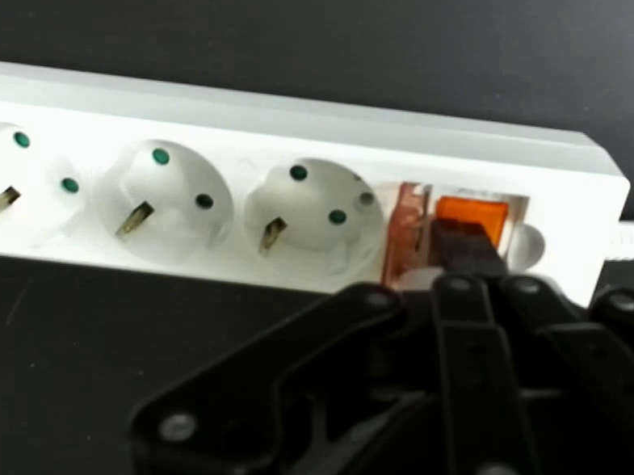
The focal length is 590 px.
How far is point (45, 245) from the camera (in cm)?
18.6
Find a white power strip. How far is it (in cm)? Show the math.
Pixel: (90, 140)
Edges: (211, 278), (234, 91)
Apparent size = √((234 - 211)² + (278 - 91)²) = 188 px
True size ≈ 5.9 cm
Distance from the camera = focal length · true size / apparent size = 590 · 5.9 / 188 = 18.5 cm
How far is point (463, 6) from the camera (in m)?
0.18
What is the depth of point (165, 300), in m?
0.23
